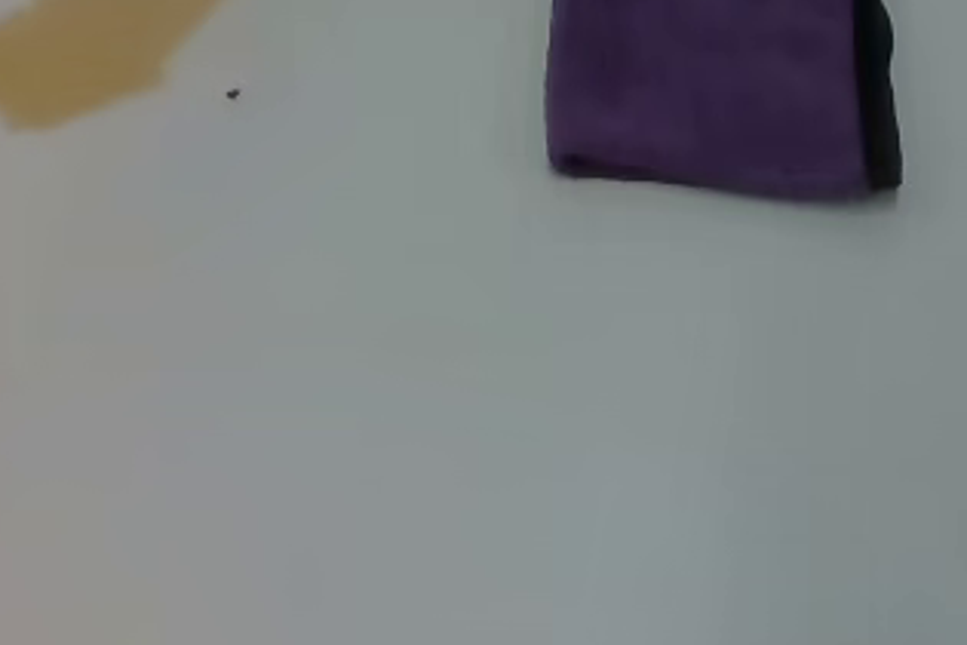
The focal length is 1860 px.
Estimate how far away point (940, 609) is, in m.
0.52
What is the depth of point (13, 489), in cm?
51.4
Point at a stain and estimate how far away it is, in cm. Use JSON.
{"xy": [90, 35], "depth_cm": 60.4}
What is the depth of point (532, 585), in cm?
51.0
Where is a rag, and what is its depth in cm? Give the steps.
Location: (713, 84)
Endpoints: (550, 19), (892, 51)
Size in the image = √((892 - 550)² + (51 - 19)²) = 343 px
Physical size ≈ 11.2 cm
Distance = focal length × physical size / size in the image = 1860 × 11.2 / 343 = 60.7 cm
